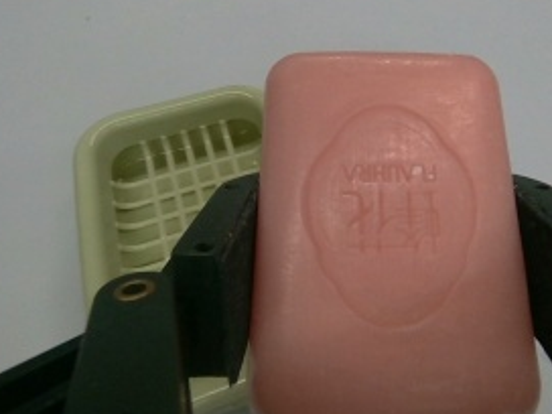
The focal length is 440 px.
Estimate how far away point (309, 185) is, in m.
0.082
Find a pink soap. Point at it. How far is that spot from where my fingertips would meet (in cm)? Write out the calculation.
Where the fingertips would meet: pixel (372, 210), depth: about 11.4 cm
Pink soap: pixel (392, 325), depth: about 7.5 cm
Forward = object depth - fingertip depth = 7.5 - 11.4 = -3.9 cm
Right of the fingertips: about 0.0 cm
Down from the fingertips: about 1.7 cm
Straight-line distance = sqrt(forward^2 + right^2 + down^2) = sqrt((-3.9)^2 + 0.0^2 + 1.7^2) = 4.3 cm
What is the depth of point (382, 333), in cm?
7.4
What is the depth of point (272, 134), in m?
0.087
